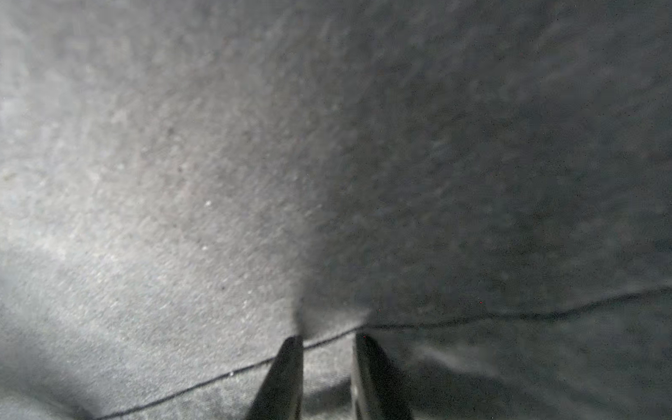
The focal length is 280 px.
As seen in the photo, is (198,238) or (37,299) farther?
(37,299)

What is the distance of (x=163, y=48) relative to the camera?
0.056 meters

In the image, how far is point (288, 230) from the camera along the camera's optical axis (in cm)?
7.4

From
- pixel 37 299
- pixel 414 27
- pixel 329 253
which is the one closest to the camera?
pixel 414 27

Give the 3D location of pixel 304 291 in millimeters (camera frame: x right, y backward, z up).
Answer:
(-9, -84, -22)

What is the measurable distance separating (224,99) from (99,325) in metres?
0.124

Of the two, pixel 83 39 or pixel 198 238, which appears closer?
pixel 83 39

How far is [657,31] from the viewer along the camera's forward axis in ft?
0.140

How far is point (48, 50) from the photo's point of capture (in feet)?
0.190

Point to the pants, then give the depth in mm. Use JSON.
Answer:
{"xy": [332, 116], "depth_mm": 58}

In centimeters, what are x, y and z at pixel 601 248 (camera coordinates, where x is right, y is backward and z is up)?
(5.5, -6.0, -0.7)

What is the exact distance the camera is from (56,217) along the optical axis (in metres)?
0.086

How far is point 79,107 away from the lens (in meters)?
0.063

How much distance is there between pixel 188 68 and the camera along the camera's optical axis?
5.7 cm

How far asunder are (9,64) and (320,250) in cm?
8.0

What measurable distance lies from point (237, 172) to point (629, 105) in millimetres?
77

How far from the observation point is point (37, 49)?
58mm

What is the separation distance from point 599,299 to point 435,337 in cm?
3.7
